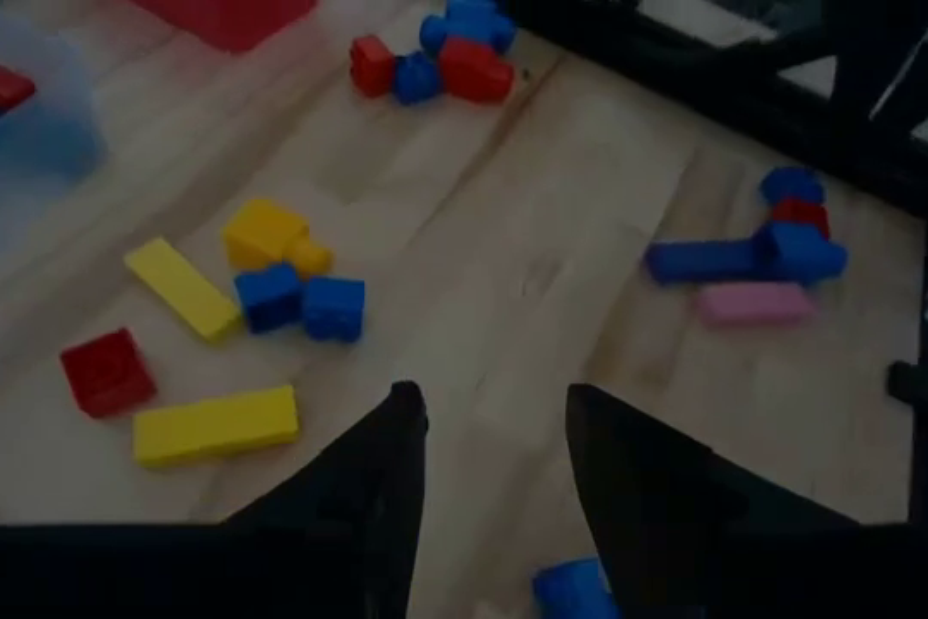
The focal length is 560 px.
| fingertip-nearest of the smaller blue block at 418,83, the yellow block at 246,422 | The yellow block |
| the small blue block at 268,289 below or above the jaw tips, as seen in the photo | Above |
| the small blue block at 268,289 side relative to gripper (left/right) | Left |
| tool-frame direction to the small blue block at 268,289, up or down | Down |
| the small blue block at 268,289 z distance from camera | 29.2 centimeters |
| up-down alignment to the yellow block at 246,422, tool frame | 8.7 centimeters down |
